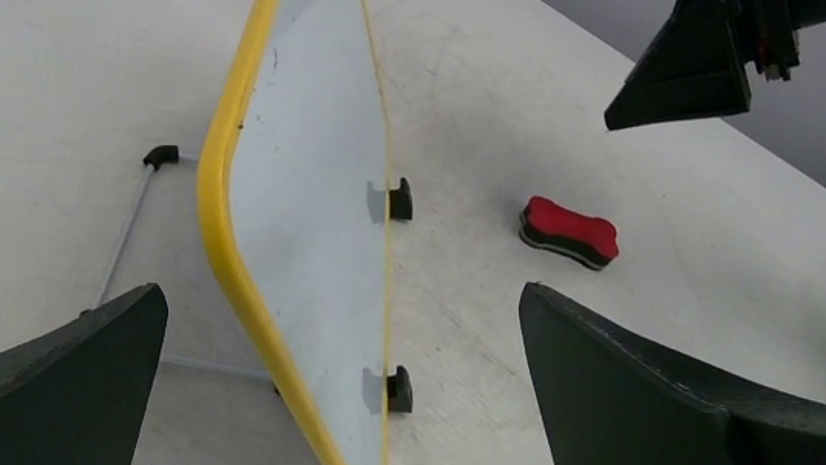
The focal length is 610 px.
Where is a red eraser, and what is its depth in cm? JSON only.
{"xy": [555, 227], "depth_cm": 44.0}
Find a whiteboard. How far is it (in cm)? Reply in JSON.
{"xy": [294, 161], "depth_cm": 19.0}
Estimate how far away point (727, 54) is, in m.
0.331
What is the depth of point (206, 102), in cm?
45.5
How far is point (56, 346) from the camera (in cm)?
10.2
